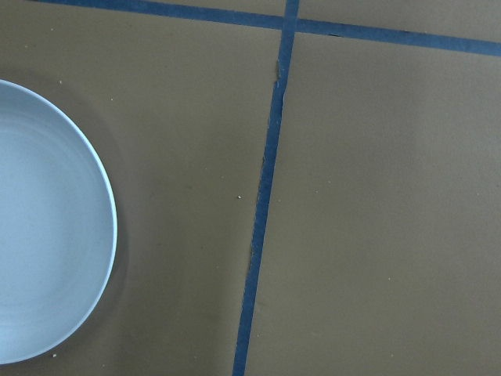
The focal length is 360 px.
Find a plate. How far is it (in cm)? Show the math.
Pixel: (58, 211)
Opposite edges: (58, 110), (58, 343)
Apparent size = 343 - 110 = 233 px
Physical size ≈ 18.2 cm
Distance = focal length * physical size / apparent size = 360 * 18.2 / 233 = 28.1 cm
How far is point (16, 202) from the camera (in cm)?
29.9
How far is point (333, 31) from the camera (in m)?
0.282
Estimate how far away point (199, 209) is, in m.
0.298
